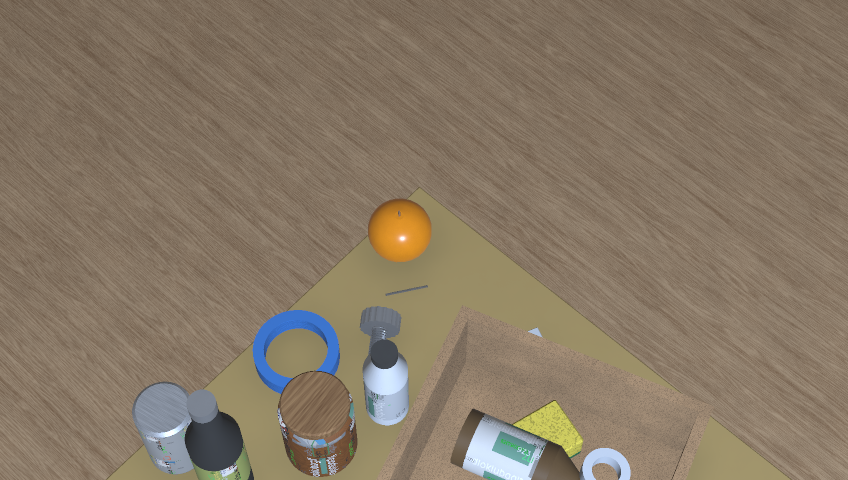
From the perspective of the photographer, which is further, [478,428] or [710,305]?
[710,305]

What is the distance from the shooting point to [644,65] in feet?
9.25

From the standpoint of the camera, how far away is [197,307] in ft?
8.44

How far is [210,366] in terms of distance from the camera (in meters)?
2.52

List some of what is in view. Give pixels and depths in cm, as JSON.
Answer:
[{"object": "bottle", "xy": [386, 383], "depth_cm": 165.3}, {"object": "can", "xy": [164, 425], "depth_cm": 162.0}]

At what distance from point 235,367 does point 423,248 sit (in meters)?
0.27

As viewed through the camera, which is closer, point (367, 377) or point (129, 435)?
point (367, 377)

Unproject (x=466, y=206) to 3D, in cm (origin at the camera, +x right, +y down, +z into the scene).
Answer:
(7.6, -6.0, 267.0)

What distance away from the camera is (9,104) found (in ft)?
9.12

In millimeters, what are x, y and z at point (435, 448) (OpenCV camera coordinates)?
(13, 242, 1733)

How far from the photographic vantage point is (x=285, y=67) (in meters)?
2.82

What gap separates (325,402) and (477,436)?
0.557 feet

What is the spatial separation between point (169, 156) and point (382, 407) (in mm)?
1153

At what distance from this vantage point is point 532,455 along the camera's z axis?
63.74 inches

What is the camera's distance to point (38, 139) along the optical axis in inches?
107.91

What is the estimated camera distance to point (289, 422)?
1618 millimetres

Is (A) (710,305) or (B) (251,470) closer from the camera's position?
(B) (251,470)

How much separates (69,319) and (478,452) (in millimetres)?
1153
